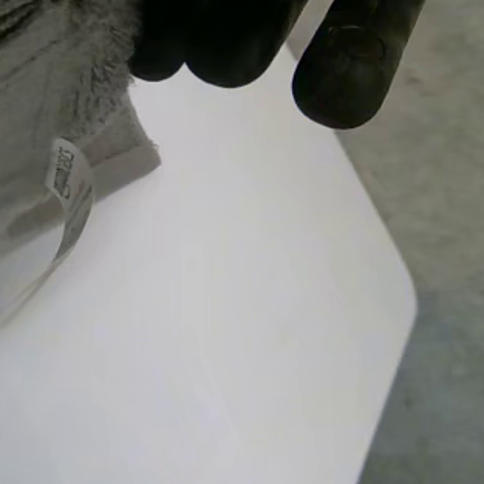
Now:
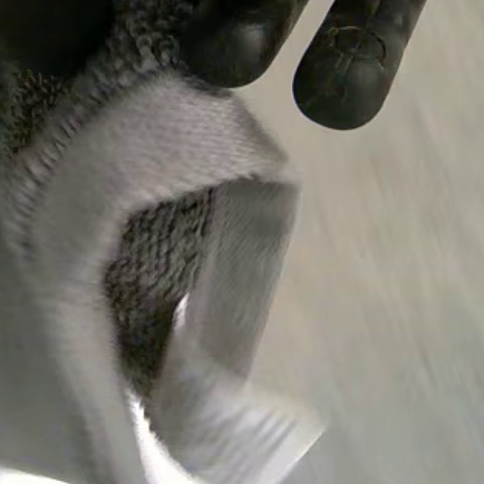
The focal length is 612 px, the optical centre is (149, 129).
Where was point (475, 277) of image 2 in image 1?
out of view
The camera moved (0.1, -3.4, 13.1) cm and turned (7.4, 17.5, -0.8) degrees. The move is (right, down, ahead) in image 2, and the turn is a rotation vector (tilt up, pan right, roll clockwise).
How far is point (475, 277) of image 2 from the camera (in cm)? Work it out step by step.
Same point in image 1: out of view, so can't triangulate
Depth by eye ≈ 54.3 cm
